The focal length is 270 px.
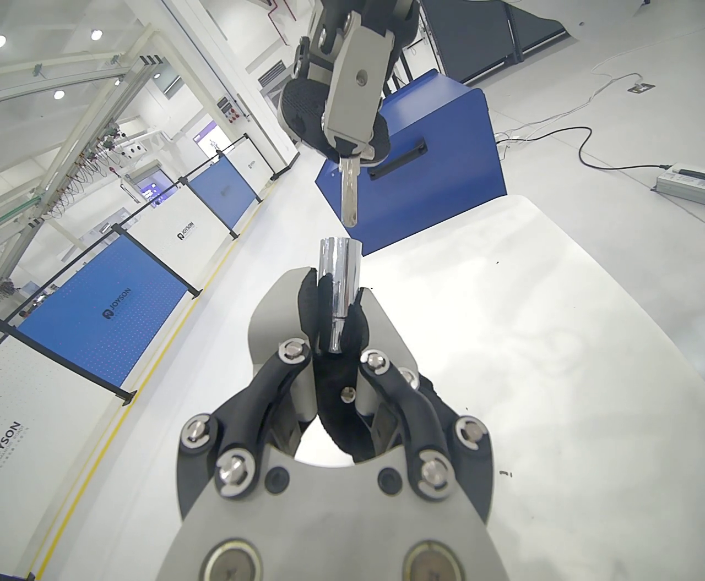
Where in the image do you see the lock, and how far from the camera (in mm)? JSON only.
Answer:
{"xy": [341, 257], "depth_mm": 113}

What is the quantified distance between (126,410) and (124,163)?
14.996 feet

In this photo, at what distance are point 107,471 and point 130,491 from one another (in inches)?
21.48

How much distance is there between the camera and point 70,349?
225.4cm

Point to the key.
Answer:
[347, 192]

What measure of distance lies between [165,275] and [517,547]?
12.356 ft

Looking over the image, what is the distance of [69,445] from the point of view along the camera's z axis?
2.186 meters

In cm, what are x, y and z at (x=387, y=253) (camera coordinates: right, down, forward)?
(12.5, -10.3, 65.9)

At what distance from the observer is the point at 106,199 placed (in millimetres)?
4398

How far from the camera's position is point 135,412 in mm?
2217

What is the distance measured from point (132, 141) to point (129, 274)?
11.708ft

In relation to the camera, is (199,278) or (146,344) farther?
(199,278)

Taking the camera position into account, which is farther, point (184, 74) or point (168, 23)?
point (184, 74)

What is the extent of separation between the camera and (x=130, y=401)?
2453 mm

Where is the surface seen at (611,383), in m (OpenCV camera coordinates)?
(0.292, 0.094, 0.260)

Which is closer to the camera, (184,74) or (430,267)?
(430,267)

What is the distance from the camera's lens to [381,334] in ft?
0.334

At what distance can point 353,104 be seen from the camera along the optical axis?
111mm

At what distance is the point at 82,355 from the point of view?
7.587ft
